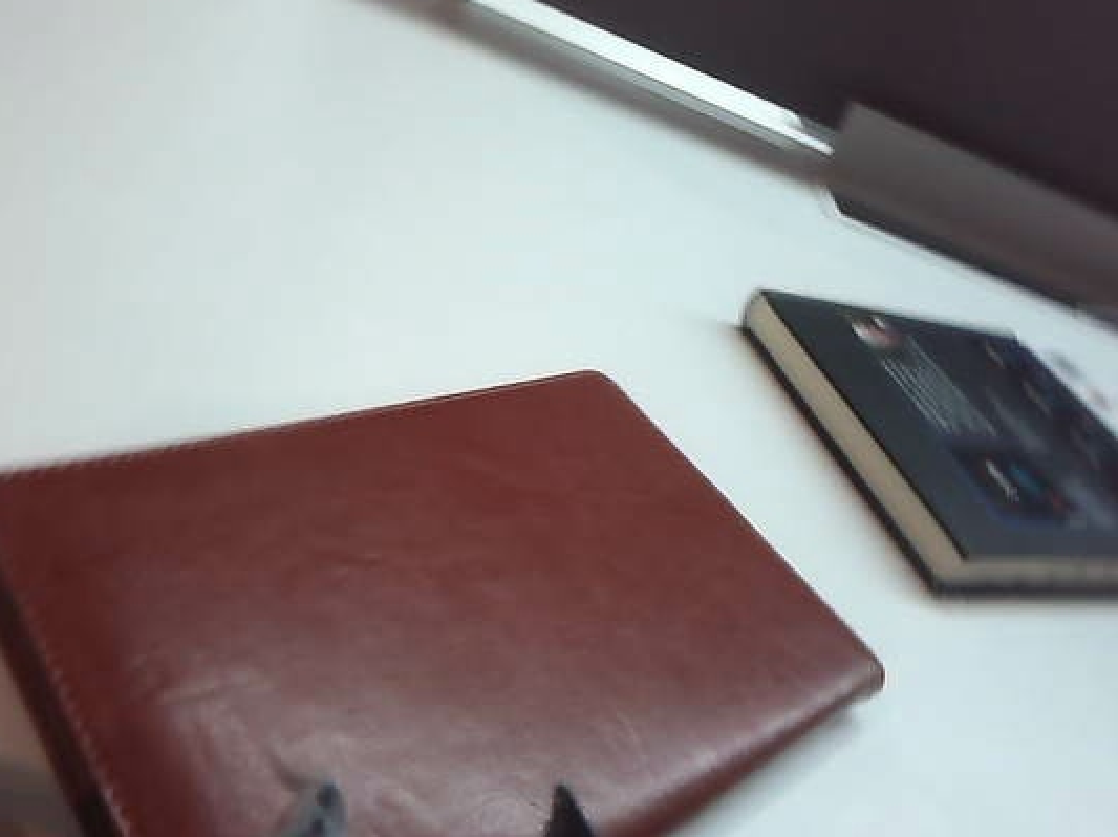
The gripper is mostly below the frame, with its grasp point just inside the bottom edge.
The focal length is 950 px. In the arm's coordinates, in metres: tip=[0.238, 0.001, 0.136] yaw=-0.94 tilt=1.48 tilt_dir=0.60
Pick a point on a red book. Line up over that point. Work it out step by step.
Red book: at (414, 605)
Going straight down, the gripper lands: below the image
Gap right in the image ≈ 0.009 m
Gap up in the image ≈ 0.119 m
Image right, in the arm's axes = (cos(yaw), sin(yaw)) = (cos(-0.94), sin(-0.94)) = (0.590, -0.808)
Image up, in the arm's axes = (-sin(yaw), cos(yaw)) = (0.808, 0.590)
Move = gap right × image right + gap up × image up = 0.009 × (0.590, -0.808) + 0.119 × (0.808, 0.590) = (0.101, 0.063) m
Goal = tip + move = (0.238, 0.001) + (0.101, 0.063) = (0.339, 0.064) m
Distance to move = √(0.101² + 0.063²) = 0.119 m
Lined up before moving (within 0.02 m)? 0.119 ≥ 0.02, so no
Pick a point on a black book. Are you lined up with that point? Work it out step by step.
Black book: at (989, 447)
Going straight down, the gripper lands: below the image
Gap right in the image ≈ 0.260 m
Gap up in the image ≈ 0.305 m
Image right, in the arm's axes = (cos(yaw), sin(yaw)) = (cos(-0.94), sin(-0.94)) = (0.590, -0.808)
Image up, in the arm's axes = (-sin(yaw), cos(yaw)) = (0.808, 0.590)
Move = gap right × image right + gap up × image up = 0.260 × (0.590, -0.808) + 0.305 × (0.808, 0.590) = (0.400, -0.030) m
Goal = tip + move = (0.238, 0.001) + (0.400, -0.030) = (0.638, -0.029) m
Distance to move = √(0.400² + (-0.030)²) = 0.401 m
Lined up (within 0.02 m)? 0.401 ≥ 0.02, so no
